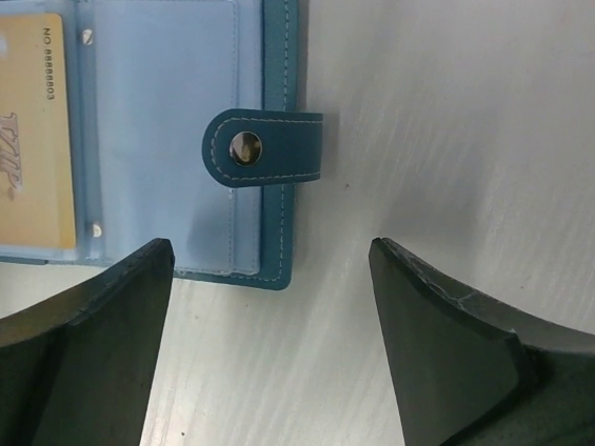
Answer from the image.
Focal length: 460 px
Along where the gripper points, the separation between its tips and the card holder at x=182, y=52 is 5.2 cm.
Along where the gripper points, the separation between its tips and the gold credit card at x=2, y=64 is 5.9 cm.
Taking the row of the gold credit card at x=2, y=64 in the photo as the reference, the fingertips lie below it.
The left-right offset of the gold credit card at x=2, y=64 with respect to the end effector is 9.8 cm left.
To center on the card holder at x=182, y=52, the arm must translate left.
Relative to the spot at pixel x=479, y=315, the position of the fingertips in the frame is higher.
